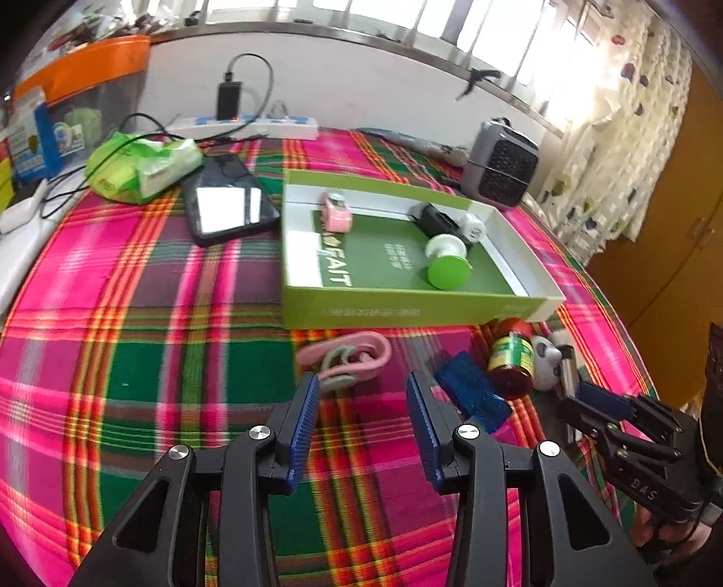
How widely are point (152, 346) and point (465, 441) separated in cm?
16.0

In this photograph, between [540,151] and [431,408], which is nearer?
[431,408]

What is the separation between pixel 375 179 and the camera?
0.24m

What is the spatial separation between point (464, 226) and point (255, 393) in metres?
0.25

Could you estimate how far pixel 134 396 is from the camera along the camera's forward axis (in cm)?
10.4

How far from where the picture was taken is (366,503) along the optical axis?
4.18 inches

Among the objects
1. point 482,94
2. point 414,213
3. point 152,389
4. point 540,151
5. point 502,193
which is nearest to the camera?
point 152,389

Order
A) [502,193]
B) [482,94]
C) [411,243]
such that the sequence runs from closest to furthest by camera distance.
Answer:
1. [411,243]
2. [502,193]
3. [482,94]

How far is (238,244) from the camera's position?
7.58 inches

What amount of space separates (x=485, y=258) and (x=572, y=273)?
0.686 feet

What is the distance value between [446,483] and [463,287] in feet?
0.61

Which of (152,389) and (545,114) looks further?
(545,114)

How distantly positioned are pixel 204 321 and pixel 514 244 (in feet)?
0.97

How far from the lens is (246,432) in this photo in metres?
0.07

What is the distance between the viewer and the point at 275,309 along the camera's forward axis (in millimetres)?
164

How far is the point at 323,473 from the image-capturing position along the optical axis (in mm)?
112

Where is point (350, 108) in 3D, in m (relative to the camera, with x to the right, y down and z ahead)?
(-0.020, -0.400, 0.456)

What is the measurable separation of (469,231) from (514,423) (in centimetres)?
19.4

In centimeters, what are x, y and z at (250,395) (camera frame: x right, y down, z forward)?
(-5.5, 4.4, 12.7)

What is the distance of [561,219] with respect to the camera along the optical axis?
556 mm

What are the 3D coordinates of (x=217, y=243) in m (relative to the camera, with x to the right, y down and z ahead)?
(-0.108, -0.048, 0.186)

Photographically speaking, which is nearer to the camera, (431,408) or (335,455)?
(431,408)

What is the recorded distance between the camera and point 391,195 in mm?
257
